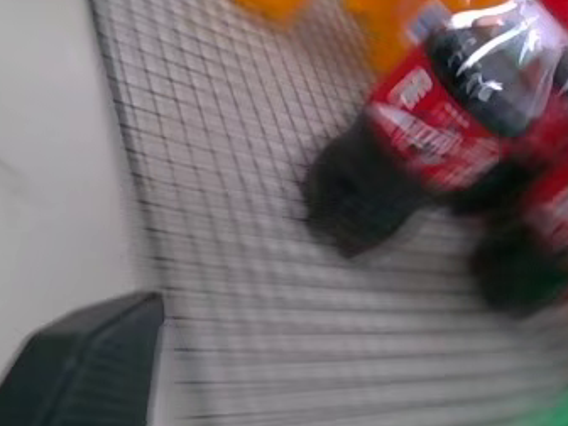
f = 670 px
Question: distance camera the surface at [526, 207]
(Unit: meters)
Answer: The distance between the lens and the surface at [526, 207] is 0.350 m.

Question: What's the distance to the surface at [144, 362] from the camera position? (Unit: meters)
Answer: The estimated depth of the surface at [144, 362] from the camera is 0.092 m.

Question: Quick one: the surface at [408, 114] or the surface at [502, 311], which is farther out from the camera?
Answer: Depth comparison of the surface at [502, 311] and the surface at [408, 114]: the farther is the surface at [502, 311].

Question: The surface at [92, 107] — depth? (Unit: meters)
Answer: The surface at [92, 107] is at a depth of 0.286 m.

